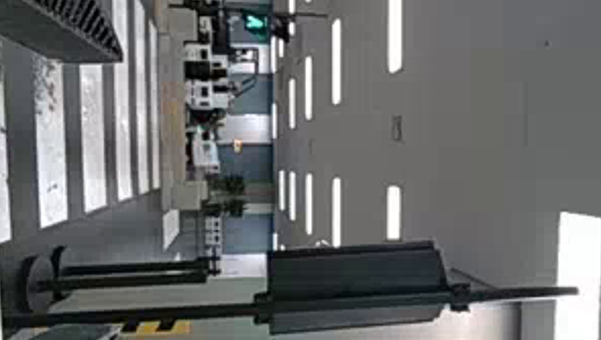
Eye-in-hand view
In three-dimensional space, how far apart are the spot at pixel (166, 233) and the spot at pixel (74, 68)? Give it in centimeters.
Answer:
385.1cm
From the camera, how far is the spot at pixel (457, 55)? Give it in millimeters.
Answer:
3307mm
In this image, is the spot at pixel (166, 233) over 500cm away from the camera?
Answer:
yes
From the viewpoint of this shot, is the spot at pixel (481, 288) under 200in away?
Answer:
yes
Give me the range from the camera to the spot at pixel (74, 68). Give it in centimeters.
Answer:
296.9cm
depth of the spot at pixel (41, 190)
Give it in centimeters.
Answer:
235.9cm
